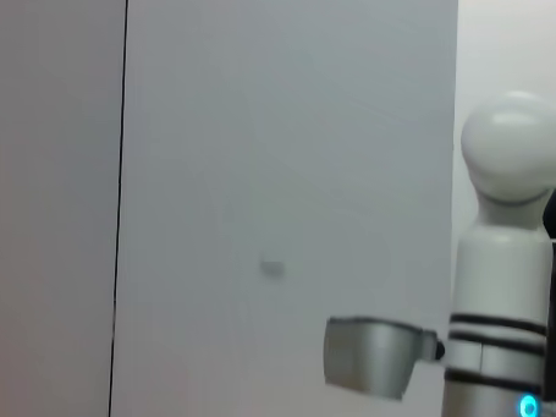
Find the real distance, not the image one, between pixel x=215, y=4 and pixel x=50, y=385. Report lengths in centimetres.
Answer: 47.5cm
For the log: distance between pixel x=136, y=306 and pixel x=56, y=151 in centimetres?
Answer: 23.7cm
the camera and pixel x=56, y=151 less than 170cm apart? True or false?
Answer: True
Give me the range from the camera to pixel x=136, y=306. Report lengths in centimetres.
Answer: 90.0cm
